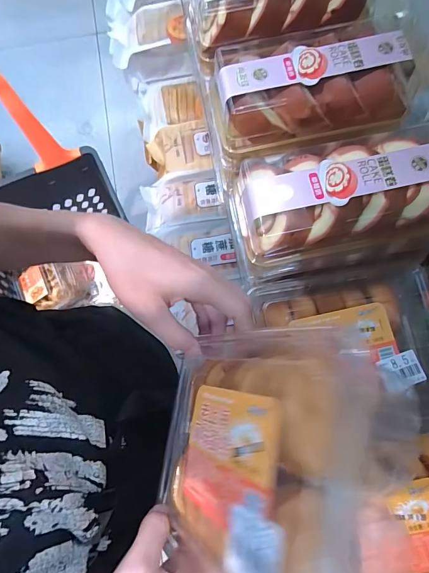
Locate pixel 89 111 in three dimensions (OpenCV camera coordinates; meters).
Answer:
(-0.535, -0.753, 1.535)

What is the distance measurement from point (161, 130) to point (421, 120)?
477 mm

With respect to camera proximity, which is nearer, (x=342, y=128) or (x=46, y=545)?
(x=46, y=545)

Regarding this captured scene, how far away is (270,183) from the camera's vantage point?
32.1 centimetres

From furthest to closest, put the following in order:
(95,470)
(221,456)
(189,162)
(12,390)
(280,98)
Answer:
(189,162) > (280,98) > (95,470) > (12,390) > (221,456)

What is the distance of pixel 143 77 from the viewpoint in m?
0.738

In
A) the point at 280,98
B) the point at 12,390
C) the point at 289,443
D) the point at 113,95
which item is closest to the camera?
the point at 289,443

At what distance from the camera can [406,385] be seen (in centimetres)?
32.8

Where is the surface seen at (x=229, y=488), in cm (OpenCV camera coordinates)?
(0.9, 10.9, 19.2)

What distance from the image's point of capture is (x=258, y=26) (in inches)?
14.97

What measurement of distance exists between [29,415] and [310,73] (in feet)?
1.226

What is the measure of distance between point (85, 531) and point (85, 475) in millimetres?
38

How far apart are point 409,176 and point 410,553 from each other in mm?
324

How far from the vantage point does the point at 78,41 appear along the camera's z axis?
1526 millimetres

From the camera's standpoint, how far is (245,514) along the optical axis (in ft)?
0.574

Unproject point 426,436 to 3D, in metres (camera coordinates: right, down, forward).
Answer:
(0.194, 0.137, 0.320)

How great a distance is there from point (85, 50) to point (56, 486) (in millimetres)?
1745

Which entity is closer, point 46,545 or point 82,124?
point 46,545

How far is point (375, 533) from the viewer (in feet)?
1.009

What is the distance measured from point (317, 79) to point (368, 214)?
0.138 meters

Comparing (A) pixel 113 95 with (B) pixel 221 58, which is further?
(A) pixel 113 95

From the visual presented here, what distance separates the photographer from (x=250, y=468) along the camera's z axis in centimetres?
18.2

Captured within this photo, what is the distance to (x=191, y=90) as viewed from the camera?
732 mm
